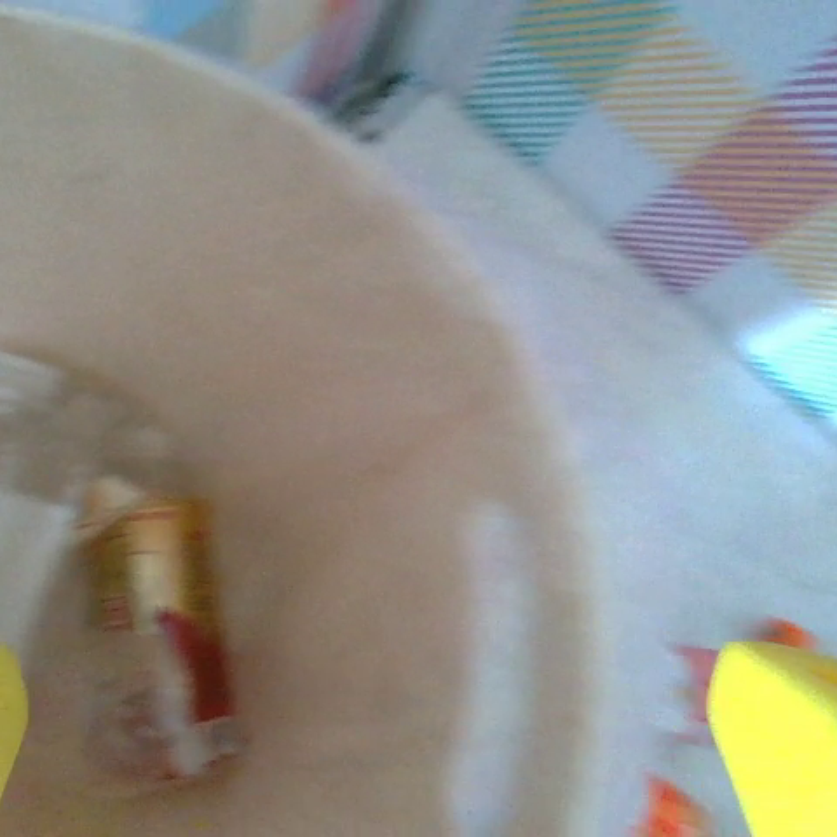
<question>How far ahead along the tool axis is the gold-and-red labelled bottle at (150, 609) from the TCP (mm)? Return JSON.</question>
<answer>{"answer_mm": 188}</answer>
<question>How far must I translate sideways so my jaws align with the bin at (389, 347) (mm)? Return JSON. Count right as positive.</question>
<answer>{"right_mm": 9}</answer>
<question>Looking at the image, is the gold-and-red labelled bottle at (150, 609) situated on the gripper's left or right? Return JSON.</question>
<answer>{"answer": "left"}</answer>
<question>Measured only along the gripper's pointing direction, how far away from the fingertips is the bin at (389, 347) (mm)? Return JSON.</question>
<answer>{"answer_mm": 135}</answer>
